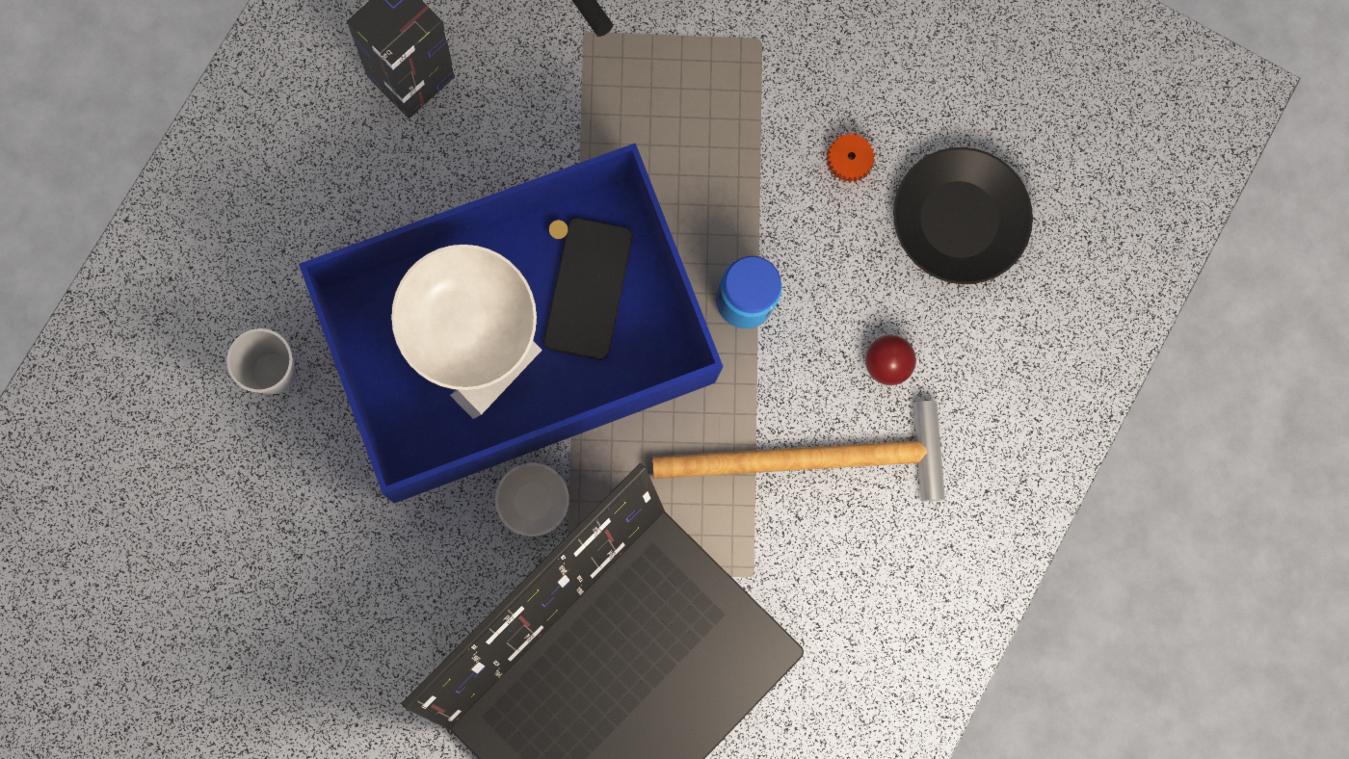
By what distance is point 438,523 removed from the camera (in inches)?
78.93

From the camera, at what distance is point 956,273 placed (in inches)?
81.11

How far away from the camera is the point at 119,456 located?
199.8cm

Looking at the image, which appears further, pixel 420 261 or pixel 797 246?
pixel 797 246

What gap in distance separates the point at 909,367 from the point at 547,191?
0.442m

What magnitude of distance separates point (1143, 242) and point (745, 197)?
1.513ft

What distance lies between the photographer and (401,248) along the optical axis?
1988 millimetres

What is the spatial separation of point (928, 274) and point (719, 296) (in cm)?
24.2

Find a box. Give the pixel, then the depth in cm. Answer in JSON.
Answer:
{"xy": [403, 50], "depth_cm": 188.7}

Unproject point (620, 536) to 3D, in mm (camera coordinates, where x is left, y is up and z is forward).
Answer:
(58, -166, 1927)

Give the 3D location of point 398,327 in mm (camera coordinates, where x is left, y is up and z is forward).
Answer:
(288, 54, 1898)

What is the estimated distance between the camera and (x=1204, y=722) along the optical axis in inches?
113.92

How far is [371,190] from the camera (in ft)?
6.747

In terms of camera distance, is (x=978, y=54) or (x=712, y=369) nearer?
(x=712, y=369)

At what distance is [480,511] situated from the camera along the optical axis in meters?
2.009

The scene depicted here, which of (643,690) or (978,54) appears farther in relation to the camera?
(978,54)

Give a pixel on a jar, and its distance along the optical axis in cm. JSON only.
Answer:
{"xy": [749, 292], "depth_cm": 195.9}

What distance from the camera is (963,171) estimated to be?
2086 millimetres

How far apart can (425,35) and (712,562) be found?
644 mm
